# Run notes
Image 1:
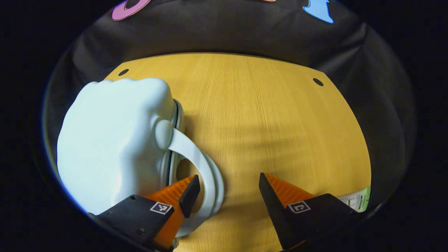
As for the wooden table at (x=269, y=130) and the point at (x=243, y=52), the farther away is the point at (x=243, y=52).
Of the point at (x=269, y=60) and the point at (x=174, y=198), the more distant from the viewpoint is the point at (x=269, y=60).
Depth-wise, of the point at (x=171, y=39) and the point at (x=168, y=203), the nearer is the point at (x=168, y=203).
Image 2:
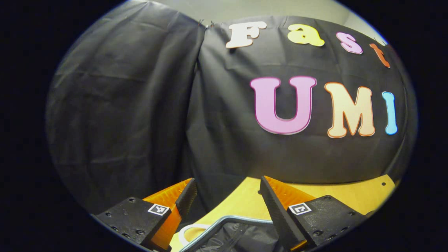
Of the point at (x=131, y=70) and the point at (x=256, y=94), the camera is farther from the point at (x=256, y=94).
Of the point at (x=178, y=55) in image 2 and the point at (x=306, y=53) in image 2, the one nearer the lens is the point at (x=306, y=53) in image 2.
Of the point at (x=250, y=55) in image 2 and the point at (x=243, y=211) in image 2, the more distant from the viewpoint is the point at (x=250, y=55) in image 2.
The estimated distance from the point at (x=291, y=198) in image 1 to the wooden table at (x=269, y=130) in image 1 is 0.23 m.
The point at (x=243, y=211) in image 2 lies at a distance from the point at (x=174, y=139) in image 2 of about 0.54 m.
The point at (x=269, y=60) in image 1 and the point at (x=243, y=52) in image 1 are 0.12 m apart.
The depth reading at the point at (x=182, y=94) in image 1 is 0.34 m.
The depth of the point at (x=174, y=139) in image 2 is 0.66 m.
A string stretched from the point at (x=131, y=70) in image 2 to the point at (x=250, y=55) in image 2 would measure 0.62 m.
